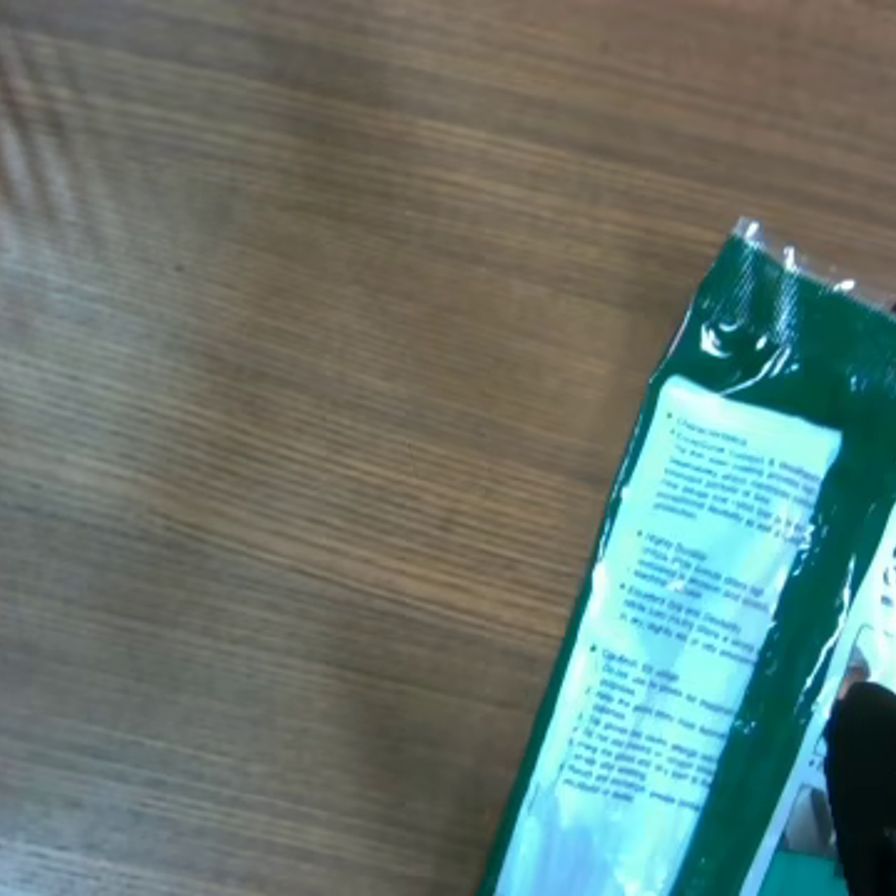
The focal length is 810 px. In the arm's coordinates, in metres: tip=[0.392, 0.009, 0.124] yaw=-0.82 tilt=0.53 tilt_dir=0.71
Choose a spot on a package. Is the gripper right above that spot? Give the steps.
Package: pixel (862, 508)
Spot straight below the gripper: (390, 602)
Gap right in the picture: about 0.129 m
Gap up in the picture: about 0.027 m
Picture right, in the arm's axes = (cos(yaw), sin(yaw)) = (cos(-0.82), sin(-0.82)) = (0.682, -0.731)
Picture up, in the arm's axes = (-sin(yaw), cos(yaw)) = (0.731, 0.682)
Move = gap right * picture right + gap up * picture up = 0.129 * (0.682, -0.731) + 0.027 * (0.731, 0.682) = (0.108, -0.076) m
Goal = tip + move = (0.392, 0.009) + (0.108, -0.076) = (0.500, -0.067) m
Distance to move = sqrt(0.108^2 + (-0.076)^2) = 0.132 m
Lined up (within 0.02 m)? 0.132 >= 0.02, so no
